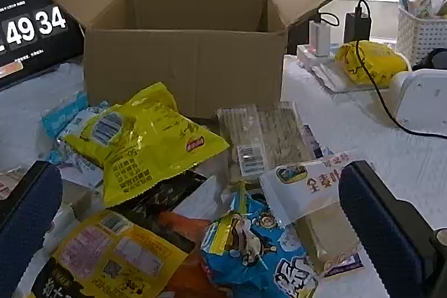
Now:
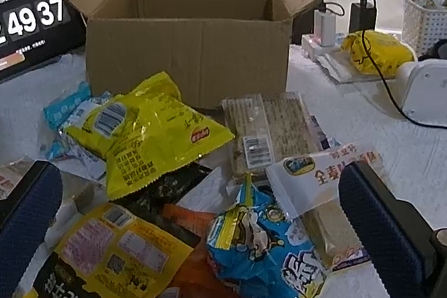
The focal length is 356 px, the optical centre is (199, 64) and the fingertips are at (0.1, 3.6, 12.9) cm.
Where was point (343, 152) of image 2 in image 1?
[335, 160]
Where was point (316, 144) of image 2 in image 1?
[309, 153]
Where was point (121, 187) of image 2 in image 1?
[118, 195]
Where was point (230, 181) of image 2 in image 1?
[224, 188]
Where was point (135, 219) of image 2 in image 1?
[131, 225]
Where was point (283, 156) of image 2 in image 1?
[276, 164]
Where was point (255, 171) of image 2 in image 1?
[249, 180]
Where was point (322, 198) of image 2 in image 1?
[314, 205]
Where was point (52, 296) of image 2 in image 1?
out of view
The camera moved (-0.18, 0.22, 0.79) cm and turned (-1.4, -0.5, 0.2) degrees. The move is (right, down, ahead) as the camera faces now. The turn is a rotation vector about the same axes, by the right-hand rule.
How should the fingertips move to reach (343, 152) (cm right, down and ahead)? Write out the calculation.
Match in image 1: (335, 160)
Lens distortion: too large to triangulate
Depth by eye ≈ 28.9 cm
Right of the camera ≈ 12.7 cm
Down from the camera ≈ 7.8 cm
Offset = (right, down, depth) − fingertips = (12.7, 7.8, 28.9) − (0.1, 3.6, 12.9) = (12.6, 4.2, 16.0) cm
Between the fingers? no
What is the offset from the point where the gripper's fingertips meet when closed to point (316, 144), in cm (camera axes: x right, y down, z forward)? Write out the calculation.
Match in image 1: (309, 153)
Lens distortion: small
Without the rotation = (309, 153) rotated by (1.4, 0.5, -0.2) degrees = (312, 144)
Shift in x = 312 − 316 = -4 px, too small to triangulate
Depth by eye ≈ 33.0 cm
Right of the camera ≈ 11.5 cm
Down from the camera ≈ 7.9 cm
Offset = (right, down, depth) − fingertips = (11.5, 7.9, 33.0) − (0.1, 3.6, 12.9) = (11.4, 4.3, 20.1) cm
Between the fingers? no
